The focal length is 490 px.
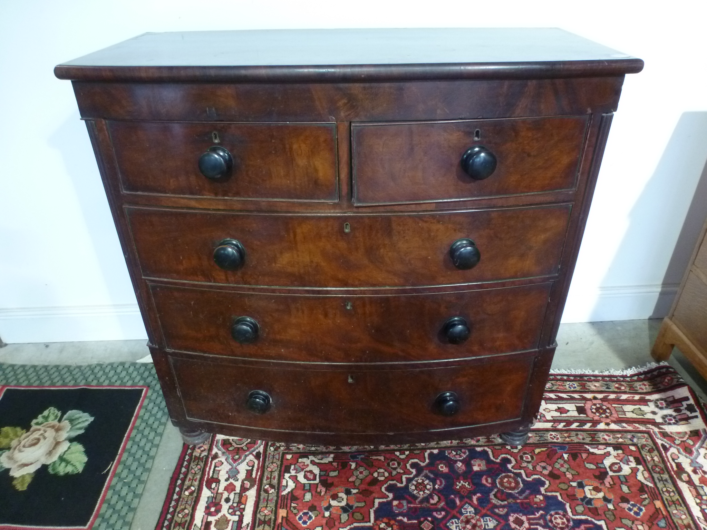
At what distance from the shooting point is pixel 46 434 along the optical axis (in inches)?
54.9

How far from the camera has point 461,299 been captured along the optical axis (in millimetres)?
1018

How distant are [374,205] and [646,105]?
103 centimetres

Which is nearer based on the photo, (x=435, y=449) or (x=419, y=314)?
(x=419, y=314)

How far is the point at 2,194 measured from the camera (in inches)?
58.2

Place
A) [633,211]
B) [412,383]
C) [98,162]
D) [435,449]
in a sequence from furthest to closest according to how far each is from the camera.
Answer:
[633,211] → [435,449] → [412,383] → [98,162]

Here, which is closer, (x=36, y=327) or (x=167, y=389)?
(x=167, y=389)

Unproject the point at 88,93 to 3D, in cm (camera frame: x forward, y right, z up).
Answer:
(83, -45, 29)

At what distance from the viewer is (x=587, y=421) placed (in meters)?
1.41

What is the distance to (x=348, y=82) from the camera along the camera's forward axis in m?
0.78

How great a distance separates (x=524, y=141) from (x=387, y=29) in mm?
525

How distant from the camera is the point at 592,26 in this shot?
130cm

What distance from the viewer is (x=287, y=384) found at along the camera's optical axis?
3.75 ft

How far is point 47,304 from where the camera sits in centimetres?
168

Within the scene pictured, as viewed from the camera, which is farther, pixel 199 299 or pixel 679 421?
pixel 679 421

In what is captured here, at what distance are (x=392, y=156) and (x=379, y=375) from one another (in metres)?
0.52

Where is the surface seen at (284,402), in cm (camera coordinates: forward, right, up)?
(117, -17, -33)

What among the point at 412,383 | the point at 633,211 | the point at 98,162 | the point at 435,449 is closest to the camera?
the point at 98,162

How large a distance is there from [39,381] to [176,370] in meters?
0.74

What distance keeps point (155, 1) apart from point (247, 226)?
0.72m

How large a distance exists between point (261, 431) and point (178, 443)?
11.9 inches

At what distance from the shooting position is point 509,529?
1.16m

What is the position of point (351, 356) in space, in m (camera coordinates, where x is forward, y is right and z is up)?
(1.09, 0.00, -0.20)
